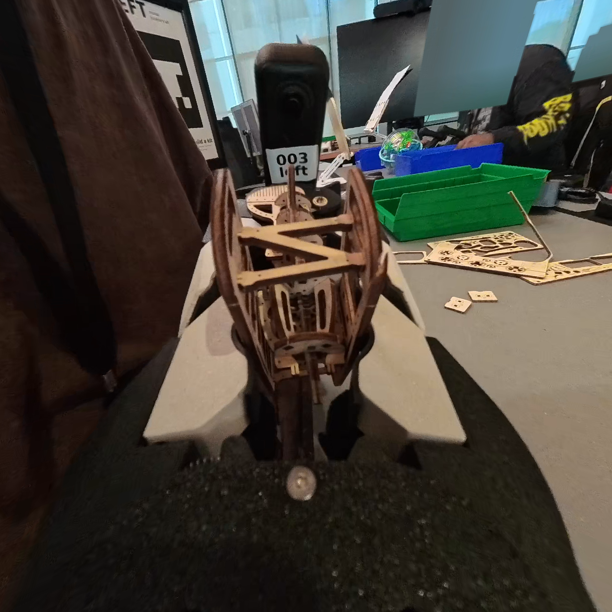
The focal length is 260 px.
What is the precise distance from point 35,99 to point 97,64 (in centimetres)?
6.5

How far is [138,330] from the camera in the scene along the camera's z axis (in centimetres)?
19.8

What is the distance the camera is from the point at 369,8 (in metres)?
3.833

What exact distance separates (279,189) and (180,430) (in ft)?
0.620

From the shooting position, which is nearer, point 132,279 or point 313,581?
point 313,581

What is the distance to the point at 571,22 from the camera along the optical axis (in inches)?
147.02

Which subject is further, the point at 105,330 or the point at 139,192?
the point at 139,192

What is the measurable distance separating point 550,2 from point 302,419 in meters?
6.509

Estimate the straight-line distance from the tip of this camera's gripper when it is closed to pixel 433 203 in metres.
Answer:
0.481

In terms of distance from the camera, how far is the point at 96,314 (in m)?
0.168

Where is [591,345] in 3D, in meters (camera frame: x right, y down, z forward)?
(0.295, 0.040, 0.265)

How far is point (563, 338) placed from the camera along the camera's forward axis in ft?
0.908

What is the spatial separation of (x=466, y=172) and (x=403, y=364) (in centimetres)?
79.6

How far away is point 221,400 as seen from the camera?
0.228 ft

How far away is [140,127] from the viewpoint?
19.9cm

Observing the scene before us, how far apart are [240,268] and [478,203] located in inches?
23.84

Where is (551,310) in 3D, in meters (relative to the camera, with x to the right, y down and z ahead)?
(0.304, 0.005, 0.318)

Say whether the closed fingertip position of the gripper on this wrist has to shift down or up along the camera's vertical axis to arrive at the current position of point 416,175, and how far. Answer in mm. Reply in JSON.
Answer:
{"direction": "up", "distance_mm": 326}

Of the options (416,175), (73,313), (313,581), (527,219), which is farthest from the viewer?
(416,175)

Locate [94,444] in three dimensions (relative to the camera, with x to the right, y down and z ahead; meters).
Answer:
(-0.049, 0.032, 0.060)

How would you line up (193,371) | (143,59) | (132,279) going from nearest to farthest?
(193,371)
(132,279)
(143,59)

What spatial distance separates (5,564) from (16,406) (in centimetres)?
7.0

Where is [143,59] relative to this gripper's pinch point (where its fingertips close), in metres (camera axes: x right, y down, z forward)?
(-0.138, -0.196, 0.068)

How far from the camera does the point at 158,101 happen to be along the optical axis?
0.234 m

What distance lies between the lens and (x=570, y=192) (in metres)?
0.618

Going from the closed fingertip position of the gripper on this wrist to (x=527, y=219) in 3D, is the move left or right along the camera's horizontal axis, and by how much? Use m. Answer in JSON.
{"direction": "right", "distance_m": 0.360}
